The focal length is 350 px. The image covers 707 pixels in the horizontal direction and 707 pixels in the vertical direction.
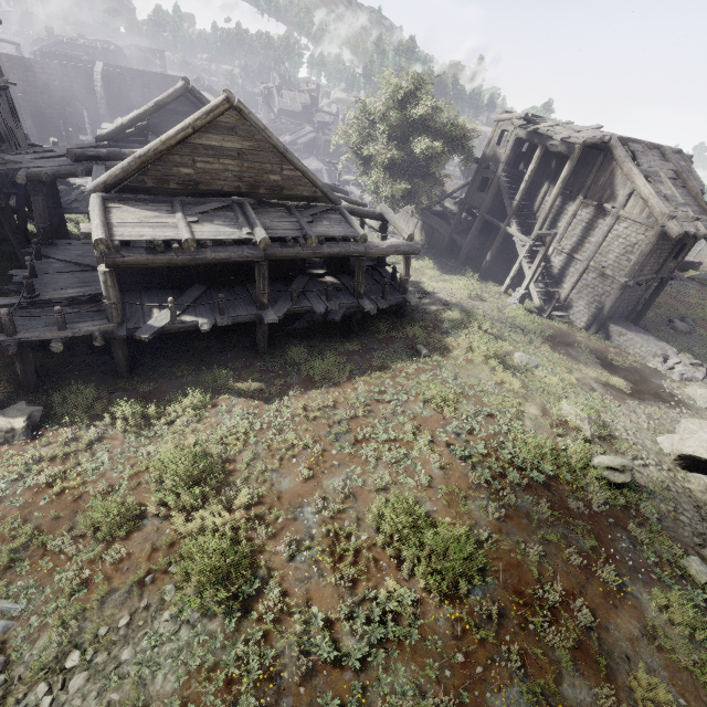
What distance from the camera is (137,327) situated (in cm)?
1109

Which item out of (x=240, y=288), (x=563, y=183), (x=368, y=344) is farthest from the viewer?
(x=563, y=183)

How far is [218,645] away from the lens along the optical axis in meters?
5.94

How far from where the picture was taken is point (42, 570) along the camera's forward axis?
686 cm

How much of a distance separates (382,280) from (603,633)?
46.3 ft

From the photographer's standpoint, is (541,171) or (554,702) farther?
(541,171)

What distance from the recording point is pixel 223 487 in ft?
28.4

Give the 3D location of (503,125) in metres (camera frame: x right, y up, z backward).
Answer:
(9.68, 14.75, -22.86)

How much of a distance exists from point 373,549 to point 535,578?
128 inches

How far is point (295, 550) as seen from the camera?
7.51 metres

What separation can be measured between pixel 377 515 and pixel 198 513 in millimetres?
4001

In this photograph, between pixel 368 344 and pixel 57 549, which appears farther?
pixel 368 344

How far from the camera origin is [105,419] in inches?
394

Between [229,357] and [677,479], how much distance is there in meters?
15.9

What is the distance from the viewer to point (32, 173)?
1314 cm

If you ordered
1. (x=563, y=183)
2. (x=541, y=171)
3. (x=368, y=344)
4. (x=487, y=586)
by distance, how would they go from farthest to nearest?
(x=541, y=171) > (x=563, y=183) > (x=368, y=344) > (x=487, y=586)

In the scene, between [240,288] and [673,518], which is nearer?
[673,518]

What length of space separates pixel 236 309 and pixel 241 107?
652cm

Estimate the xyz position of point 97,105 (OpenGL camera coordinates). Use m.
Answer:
(-27.54, 26.70, -38.06)

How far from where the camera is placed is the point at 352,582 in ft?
23.1

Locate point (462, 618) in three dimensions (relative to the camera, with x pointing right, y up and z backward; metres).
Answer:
(2.02, -4.91, -6.57)

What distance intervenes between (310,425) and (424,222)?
25.3m

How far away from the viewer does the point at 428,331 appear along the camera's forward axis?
16.0 metres
